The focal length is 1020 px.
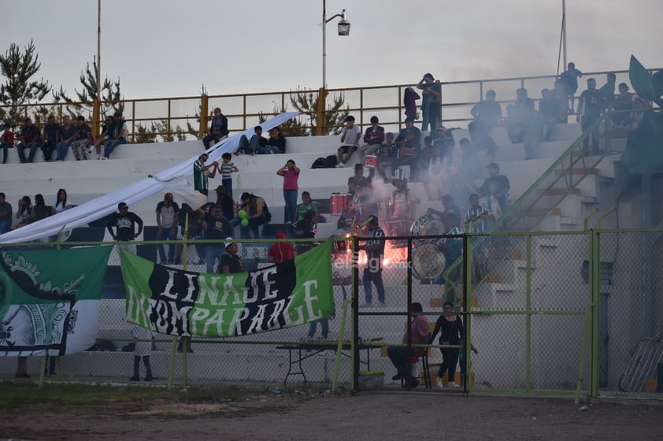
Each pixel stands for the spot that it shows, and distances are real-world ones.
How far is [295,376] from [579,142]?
7491 mm

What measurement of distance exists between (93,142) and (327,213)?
30.9 feet

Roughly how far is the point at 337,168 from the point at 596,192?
721 centimetres

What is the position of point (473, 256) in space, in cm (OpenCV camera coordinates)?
(228, 57, 1636)

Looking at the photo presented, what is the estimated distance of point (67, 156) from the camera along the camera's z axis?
97.8 feet

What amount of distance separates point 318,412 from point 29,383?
5430mm

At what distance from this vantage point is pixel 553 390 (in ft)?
43.3

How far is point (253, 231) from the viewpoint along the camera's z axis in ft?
69.4

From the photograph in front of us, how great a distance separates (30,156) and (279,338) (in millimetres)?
15416

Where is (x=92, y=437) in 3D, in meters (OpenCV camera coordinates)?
(-2.43, 2.20, 10.38)

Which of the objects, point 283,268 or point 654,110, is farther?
point 654,110

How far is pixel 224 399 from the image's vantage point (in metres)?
13.6

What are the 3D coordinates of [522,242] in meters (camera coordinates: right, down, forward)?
(3.24, 0.38, 17.33)

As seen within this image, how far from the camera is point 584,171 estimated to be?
64.3ft

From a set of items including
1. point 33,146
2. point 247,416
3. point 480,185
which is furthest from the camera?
point 33,146

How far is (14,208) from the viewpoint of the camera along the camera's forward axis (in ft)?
87.0

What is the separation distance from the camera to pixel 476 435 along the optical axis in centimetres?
1049

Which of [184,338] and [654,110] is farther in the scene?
[654,110]

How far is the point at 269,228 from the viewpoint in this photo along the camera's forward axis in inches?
867

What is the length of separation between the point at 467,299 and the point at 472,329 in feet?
9.57

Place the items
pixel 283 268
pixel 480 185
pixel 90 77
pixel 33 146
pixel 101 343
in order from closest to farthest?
1. pixel 283 268
2. pixel 101 343
3. pixel 480 185
4. pixel 33 146
5. pixel 90 77

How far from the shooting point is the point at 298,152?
2745 centimetres

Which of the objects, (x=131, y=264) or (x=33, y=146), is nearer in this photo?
(x=131, y=264)
